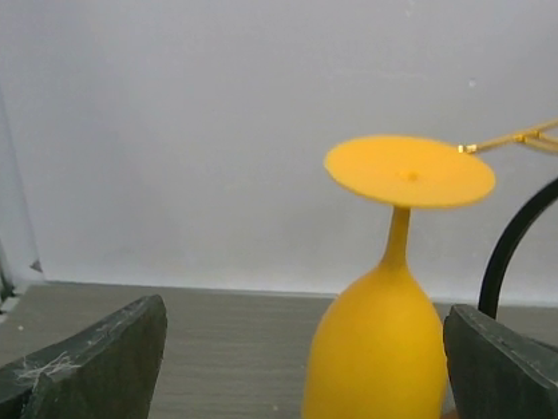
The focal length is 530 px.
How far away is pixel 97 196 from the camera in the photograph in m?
0.55

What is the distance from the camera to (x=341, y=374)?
26.1 cm

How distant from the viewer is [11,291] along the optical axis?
597 millimetres

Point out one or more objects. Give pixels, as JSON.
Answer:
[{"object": "glass", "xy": [378, 371]}]

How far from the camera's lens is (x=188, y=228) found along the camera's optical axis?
0.56m

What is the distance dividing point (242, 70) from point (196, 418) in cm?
30.5

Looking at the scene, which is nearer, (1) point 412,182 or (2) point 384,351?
(1) point 412,182

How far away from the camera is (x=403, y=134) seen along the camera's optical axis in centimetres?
50.8

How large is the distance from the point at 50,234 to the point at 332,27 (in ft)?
1.19

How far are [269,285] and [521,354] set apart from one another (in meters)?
0.50

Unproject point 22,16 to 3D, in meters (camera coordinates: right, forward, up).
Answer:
(-0.221, 0.477, 0.165)

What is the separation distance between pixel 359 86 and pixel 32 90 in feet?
0.99

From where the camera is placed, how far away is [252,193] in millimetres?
544

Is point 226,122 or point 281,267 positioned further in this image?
point 281,267

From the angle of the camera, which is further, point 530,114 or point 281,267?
point 281,267

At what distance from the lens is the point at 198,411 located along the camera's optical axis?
42.4 centimetres

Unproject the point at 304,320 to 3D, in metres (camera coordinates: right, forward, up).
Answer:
(0.026, 0.531, -0.114)

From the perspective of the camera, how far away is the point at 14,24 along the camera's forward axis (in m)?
0.48
